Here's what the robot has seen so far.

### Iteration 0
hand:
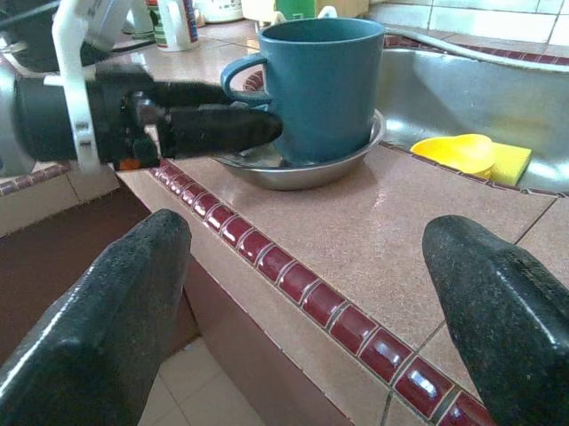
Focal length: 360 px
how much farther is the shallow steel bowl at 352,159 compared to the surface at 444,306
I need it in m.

0.157 m

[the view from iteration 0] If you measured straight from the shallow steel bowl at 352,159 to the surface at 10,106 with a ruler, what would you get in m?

0.199 m


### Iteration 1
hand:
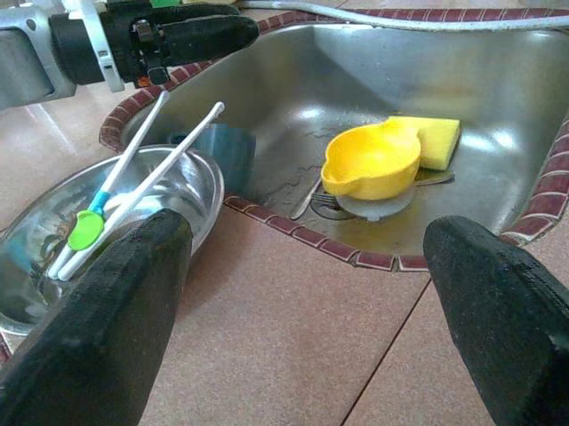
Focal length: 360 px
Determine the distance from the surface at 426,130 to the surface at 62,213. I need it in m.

0.408 m

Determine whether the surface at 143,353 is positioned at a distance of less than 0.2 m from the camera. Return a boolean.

True

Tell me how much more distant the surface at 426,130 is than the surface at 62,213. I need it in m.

0.200 m


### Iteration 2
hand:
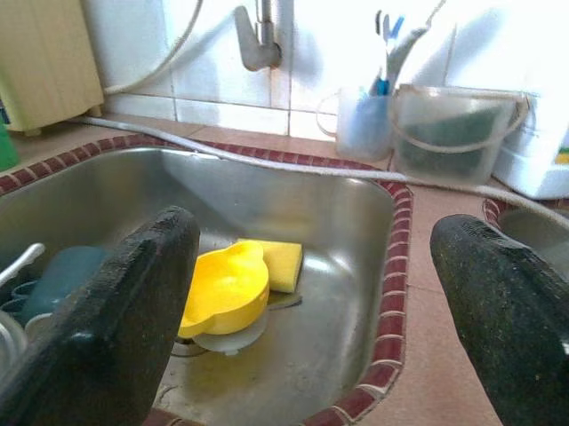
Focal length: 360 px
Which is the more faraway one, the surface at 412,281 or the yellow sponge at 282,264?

The yellow sponge at 282,264

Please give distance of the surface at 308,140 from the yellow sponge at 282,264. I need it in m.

0.178 m

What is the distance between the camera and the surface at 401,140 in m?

0.376 m

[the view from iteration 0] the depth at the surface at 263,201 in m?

0.257 m


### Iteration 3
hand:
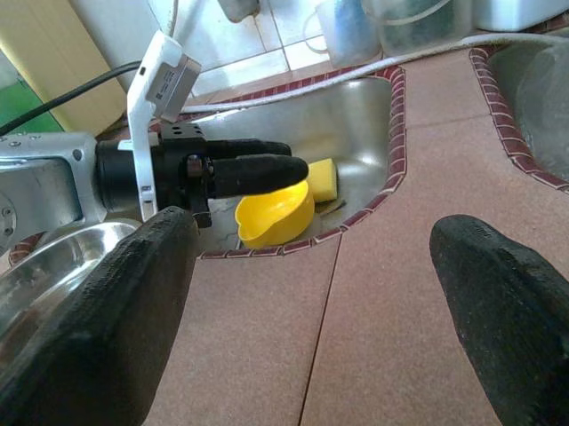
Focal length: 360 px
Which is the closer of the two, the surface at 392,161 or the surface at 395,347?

The surface at 395,347

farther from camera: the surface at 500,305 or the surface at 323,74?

The surface at 323,74

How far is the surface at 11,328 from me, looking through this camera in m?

0.252 m


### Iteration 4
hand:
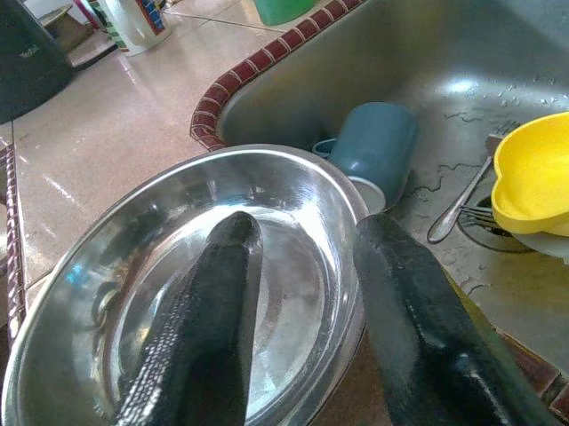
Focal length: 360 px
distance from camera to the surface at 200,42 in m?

0.428 m


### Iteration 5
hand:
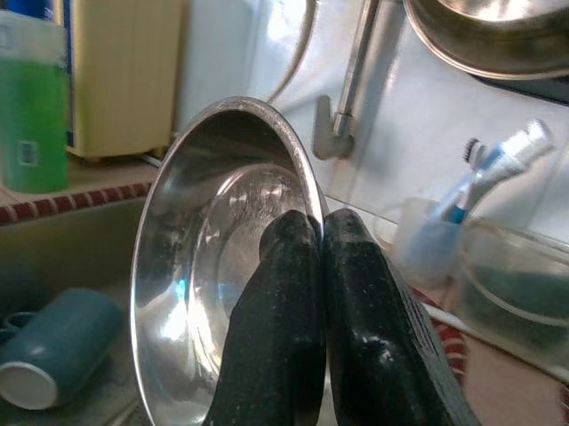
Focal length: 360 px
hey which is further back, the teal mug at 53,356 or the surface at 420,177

The surface at 420,177

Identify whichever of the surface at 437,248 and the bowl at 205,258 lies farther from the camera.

The surface at 437,248

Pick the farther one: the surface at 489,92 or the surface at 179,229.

The surface at 489,92

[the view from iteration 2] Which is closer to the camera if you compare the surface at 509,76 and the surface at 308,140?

The surface at 509,76

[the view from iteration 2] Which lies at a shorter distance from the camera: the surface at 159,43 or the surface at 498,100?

The surface at 498,100

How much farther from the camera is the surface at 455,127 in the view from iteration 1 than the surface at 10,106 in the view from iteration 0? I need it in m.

0.260 m

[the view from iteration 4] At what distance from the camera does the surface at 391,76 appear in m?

0.419 m

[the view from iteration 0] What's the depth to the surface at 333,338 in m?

0.175 m

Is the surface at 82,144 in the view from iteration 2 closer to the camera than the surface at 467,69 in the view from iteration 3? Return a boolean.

False

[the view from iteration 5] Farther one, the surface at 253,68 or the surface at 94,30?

The surface at 253,68

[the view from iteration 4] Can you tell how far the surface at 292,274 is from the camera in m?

0.162 m

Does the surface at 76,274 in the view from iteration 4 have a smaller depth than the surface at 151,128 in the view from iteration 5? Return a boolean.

True

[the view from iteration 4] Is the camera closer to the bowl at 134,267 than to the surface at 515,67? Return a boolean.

True

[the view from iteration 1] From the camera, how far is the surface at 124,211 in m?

0.233 m

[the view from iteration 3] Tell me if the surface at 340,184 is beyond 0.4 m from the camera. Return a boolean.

True

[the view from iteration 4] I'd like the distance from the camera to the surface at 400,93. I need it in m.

0.430 m

